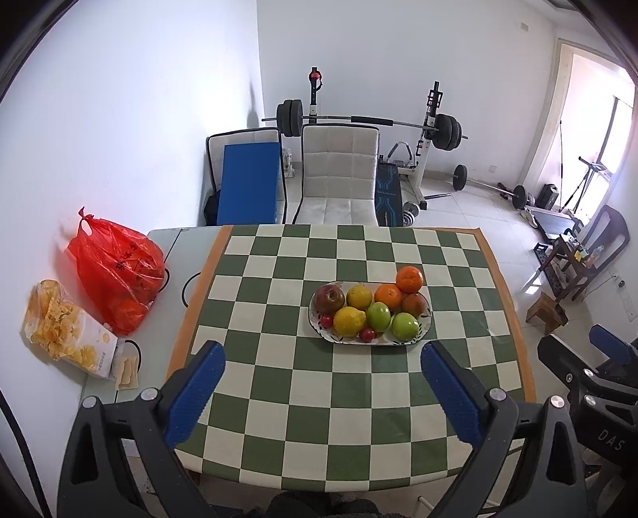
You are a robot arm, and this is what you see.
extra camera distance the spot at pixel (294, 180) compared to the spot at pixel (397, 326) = 1.80 meters.
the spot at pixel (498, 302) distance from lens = 0.54 meters.
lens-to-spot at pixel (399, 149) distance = 2.08 meters.
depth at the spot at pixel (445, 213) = 1.95 meters.
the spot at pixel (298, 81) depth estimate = 1.74 meters.
